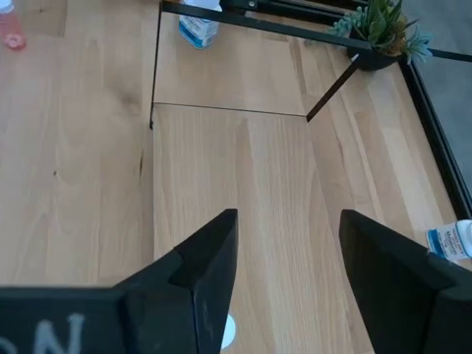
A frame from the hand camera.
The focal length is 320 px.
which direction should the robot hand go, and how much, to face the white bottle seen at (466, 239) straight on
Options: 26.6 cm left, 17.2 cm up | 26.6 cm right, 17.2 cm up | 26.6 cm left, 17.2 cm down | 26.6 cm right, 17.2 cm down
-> 26.6 cm right, 17.2 cm down
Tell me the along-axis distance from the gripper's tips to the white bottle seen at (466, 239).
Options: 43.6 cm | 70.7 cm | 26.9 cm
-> 26.9 cm
